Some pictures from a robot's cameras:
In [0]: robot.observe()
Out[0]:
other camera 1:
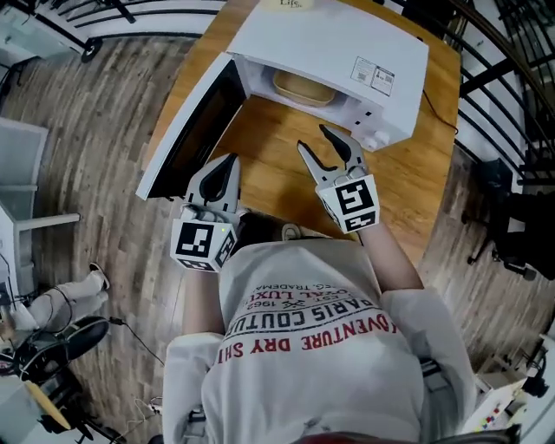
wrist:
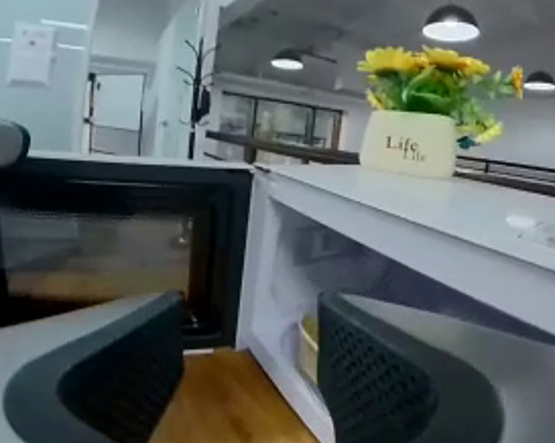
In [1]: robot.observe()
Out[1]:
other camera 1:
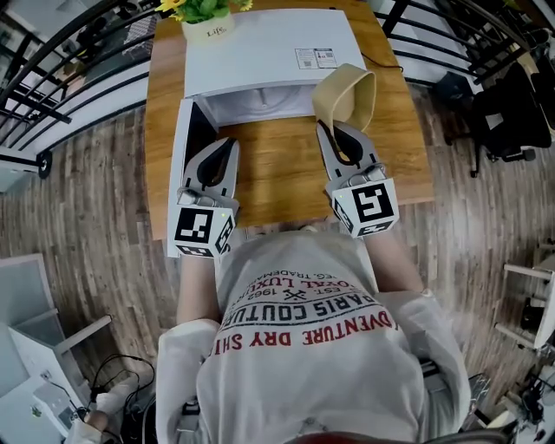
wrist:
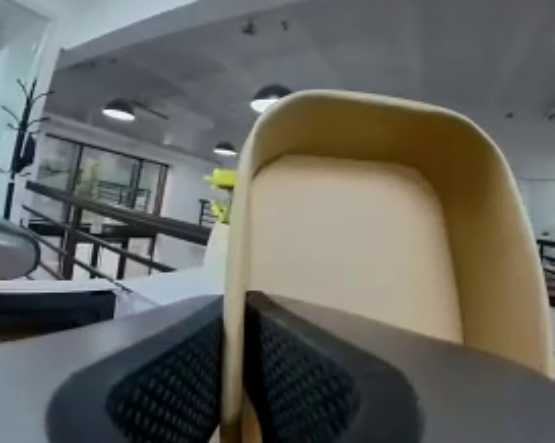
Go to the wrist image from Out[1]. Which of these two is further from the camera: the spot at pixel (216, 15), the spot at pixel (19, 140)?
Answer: spot at pixel (19, 140)
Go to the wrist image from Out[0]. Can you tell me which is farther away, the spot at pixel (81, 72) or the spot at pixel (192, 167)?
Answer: spot at pixel (81, 72)
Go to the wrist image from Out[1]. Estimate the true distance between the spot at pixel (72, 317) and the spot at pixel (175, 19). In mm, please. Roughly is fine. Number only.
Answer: 1785
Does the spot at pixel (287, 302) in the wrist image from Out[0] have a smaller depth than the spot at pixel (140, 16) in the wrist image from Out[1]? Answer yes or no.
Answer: Yes
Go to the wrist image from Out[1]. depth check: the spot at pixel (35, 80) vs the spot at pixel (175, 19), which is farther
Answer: spot at pixel (35, 80)
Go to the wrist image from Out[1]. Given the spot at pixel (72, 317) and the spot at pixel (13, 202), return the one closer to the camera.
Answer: spot at pixel (72, 317)
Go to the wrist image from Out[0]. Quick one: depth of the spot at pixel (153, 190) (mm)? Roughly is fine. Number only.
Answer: 296
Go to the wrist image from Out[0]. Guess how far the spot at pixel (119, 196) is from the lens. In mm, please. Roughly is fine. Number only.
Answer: 288
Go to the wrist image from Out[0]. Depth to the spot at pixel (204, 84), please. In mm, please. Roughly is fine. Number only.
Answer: 2230
